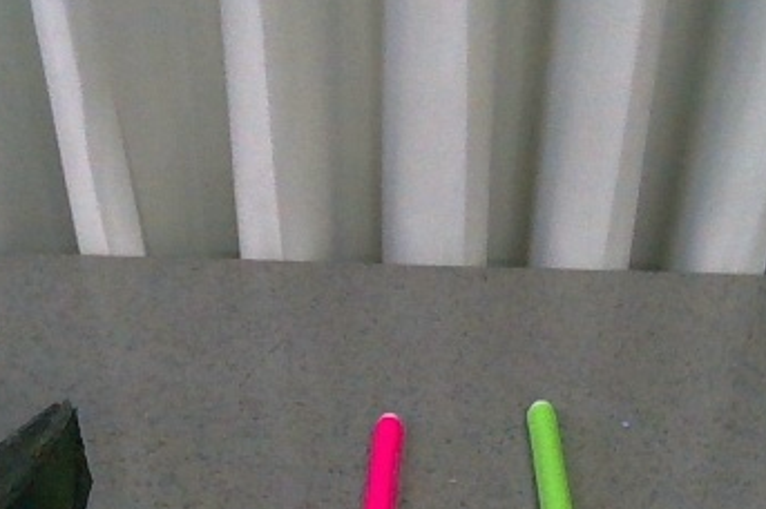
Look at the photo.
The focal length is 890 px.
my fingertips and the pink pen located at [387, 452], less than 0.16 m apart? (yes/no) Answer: No.
